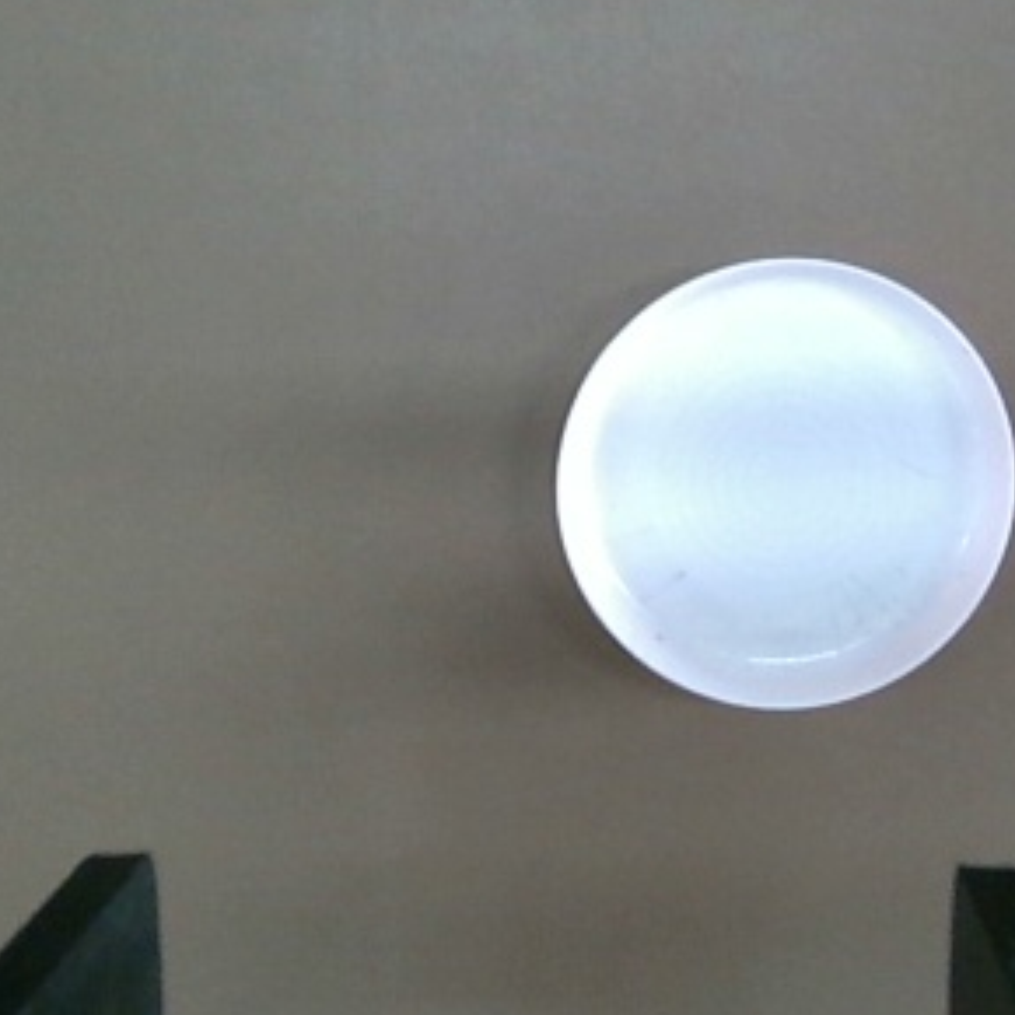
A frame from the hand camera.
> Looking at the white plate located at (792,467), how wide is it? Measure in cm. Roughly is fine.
approximately 18 cm
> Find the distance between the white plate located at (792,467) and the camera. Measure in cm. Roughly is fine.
approximately 56 cm
